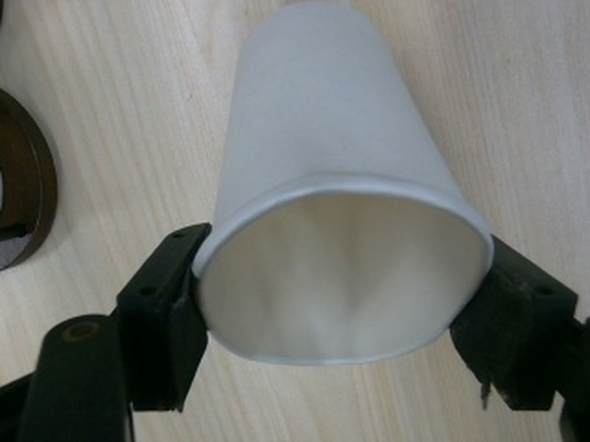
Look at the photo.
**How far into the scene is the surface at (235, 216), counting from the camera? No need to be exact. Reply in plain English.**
About 63 mm from the camera.

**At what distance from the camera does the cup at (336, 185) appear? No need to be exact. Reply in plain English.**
I'd say 58 mm.

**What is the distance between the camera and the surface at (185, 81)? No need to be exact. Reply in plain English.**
It's about 192 mm away.

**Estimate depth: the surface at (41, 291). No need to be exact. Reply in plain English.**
Depth: 226 mm.

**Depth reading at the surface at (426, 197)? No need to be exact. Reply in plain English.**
I'd estimate 62 mm.

